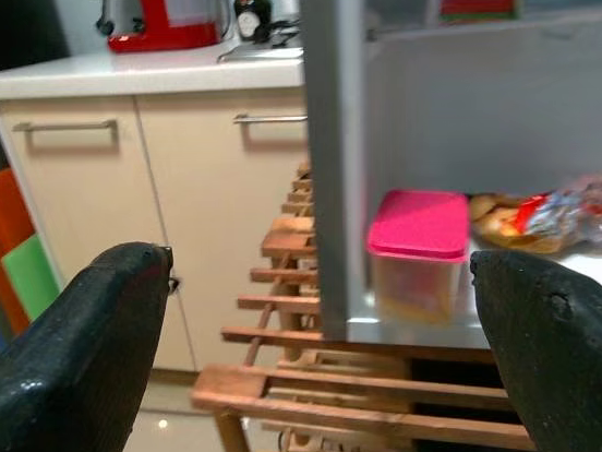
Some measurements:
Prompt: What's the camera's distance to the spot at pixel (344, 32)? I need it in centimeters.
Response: It's about 25.8 cm away.

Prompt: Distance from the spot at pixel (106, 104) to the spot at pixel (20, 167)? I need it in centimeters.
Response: My estimate is 26.1 cm.

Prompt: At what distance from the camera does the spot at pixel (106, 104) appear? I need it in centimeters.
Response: I'd say 80.2 cm.

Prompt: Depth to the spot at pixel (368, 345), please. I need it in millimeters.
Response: It's about 370 mm away.

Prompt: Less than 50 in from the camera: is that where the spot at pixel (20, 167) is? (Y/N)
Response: Y

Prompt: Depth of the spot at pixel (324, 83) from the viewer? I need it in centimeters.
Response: It's roughly 27.3 cm from the lens.

